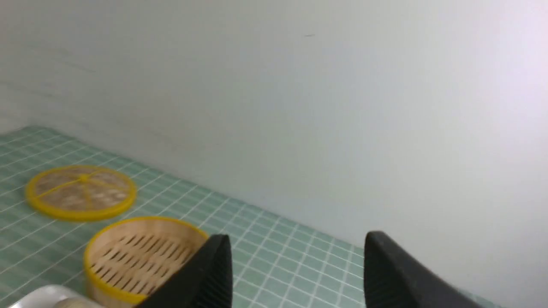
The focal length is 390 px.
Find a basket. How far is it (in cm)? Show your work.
Location: (141, 248)
Endpoints: (89, 294), (175, 219)
Apparent span = sqrt((175 - 89)**2 + (294 - 219)**2) = 114 px
Physical span ~ 21.8 cm
Distance = focal length * physical span / apparent span = 390 * 21.8 / 114 = 74.6 cm
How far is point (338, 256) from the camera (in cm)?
91.0
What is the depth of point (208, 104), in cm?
93.8
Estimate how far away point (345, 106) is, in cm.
82.9
